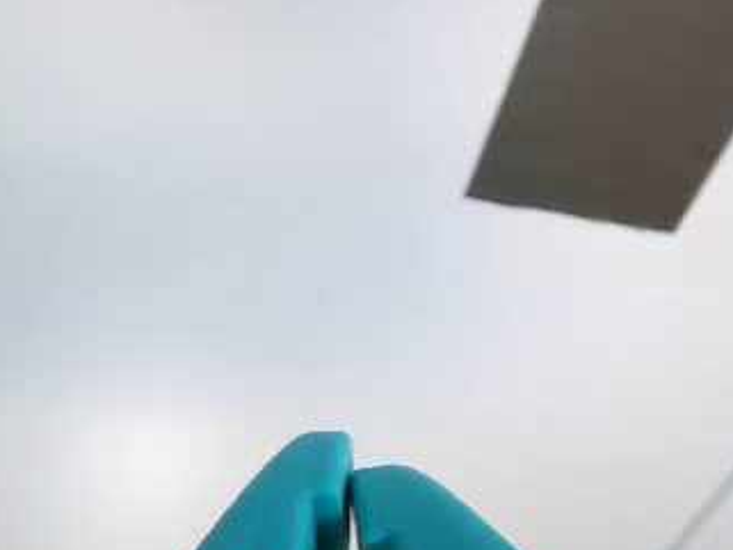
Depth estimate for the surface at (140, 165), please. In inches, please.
5.7 in
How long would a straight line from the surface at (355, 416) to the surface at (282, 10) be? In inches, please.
3.9 in
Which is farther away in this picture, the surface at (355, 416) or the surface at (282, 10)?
the surface at (355, 416)
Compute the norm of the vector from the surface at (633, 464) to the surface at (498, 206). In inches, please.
3.6 in
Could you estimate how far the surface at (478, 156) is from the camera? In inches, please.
5.8 in
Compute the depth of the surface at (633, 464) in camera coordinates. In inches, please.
8.1 in
